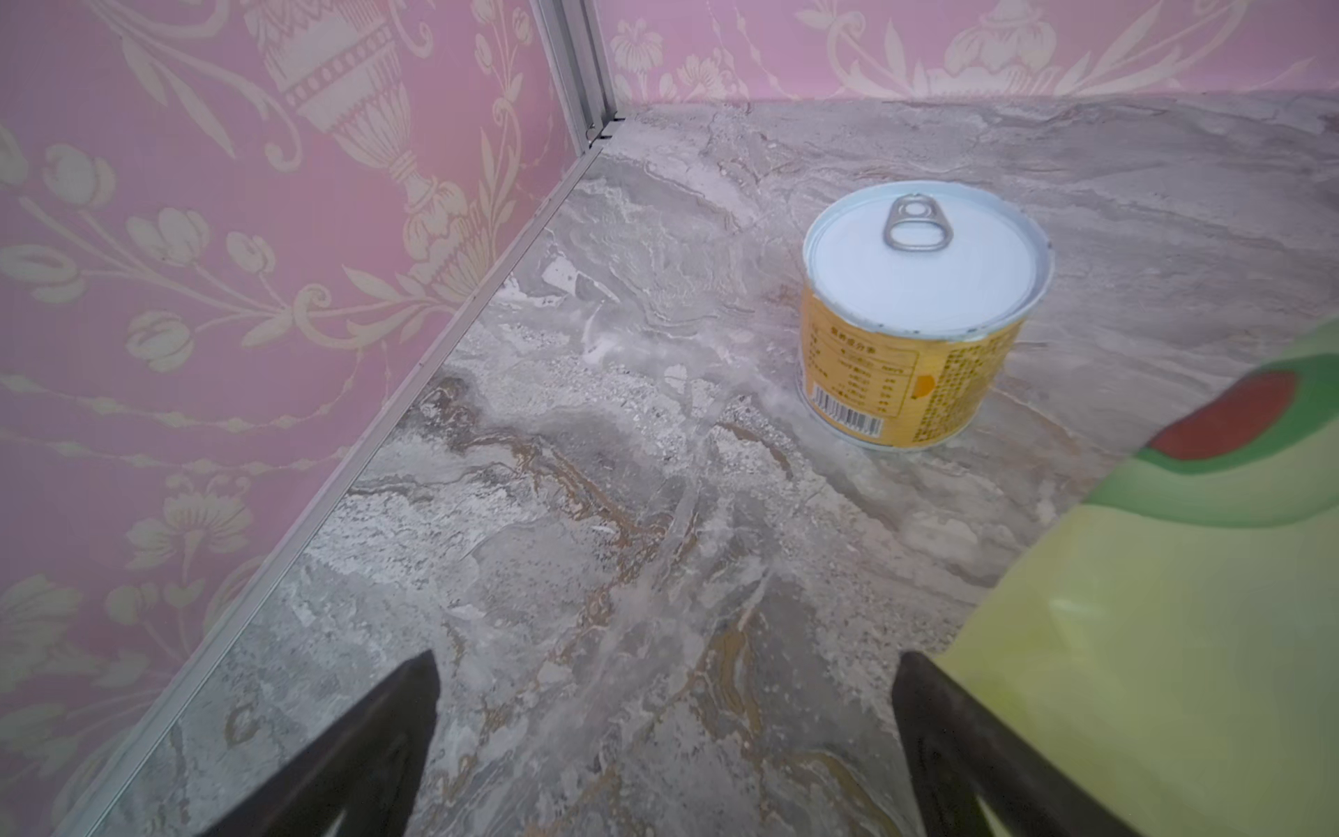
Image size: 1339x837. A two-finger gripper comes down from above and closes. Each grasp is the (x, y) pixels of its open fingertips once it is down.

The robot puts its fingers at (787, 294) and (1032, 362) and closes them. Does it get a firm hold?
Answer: Yes

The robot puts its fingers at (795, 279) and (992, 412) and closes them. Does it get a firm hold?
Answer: Yes

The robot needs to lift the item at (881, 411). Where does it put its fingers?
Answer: [[785, 299], [1036, 349]]

